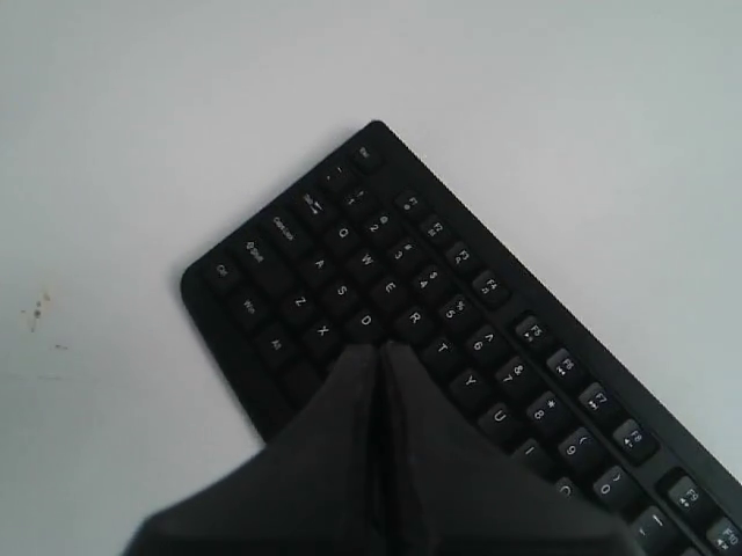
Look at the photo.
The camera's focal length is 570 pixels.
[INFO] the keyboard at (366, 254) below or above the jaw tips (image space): above
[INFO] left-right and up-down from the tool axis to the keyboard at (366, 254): 0.1 cm left and 2.5 cm down
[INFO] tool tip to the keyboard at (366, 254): 16.8 cm
